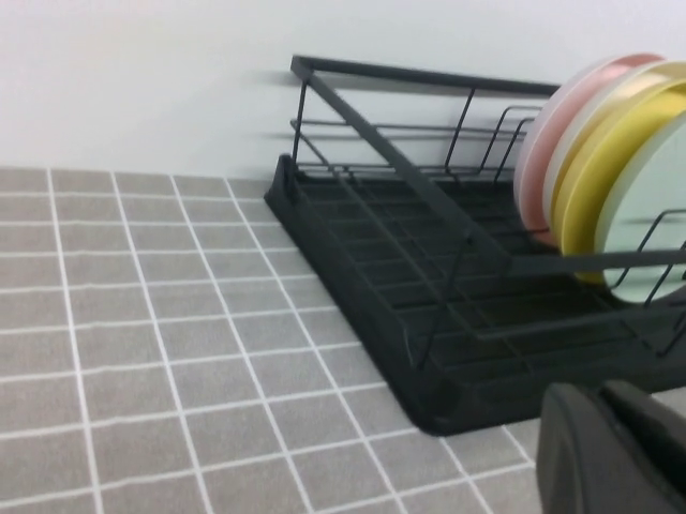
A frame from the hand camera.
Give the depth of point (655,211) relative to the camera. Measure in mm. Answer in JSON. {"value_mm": 527}
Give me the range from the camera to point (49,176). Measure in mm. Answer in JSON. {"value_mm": 539}
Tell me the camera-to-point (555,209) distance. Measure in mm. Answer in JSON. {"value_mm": 527}
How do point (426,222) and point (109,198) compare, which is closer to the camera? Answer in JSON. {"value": "point (109,198)"}
